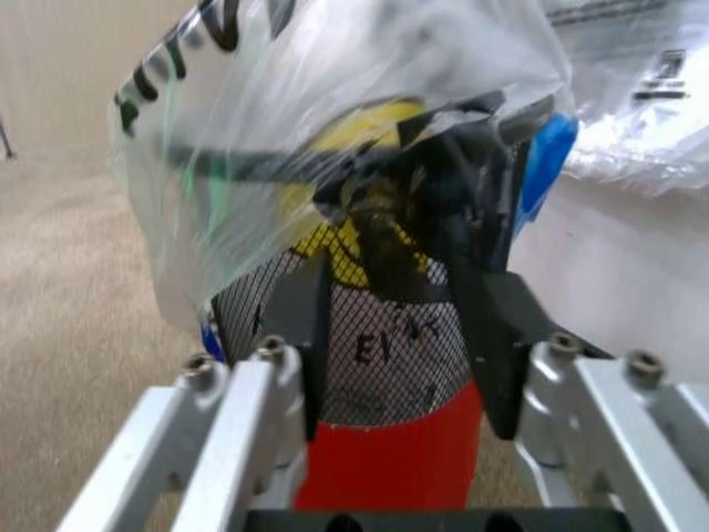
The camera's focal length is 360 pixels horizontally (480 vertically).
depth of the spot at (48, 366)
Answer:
49.1 cm.
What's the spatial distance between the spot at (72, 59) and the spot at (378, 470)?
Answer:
206.0 cm.
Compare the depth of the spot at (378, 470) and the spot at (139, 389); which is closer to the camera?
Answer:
The spot at (378, 470).
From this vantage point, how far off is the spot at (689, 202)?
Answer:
29.9 cm.
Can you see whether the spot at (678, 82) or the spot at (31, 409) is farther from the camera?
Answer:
The spot at (31, 409).
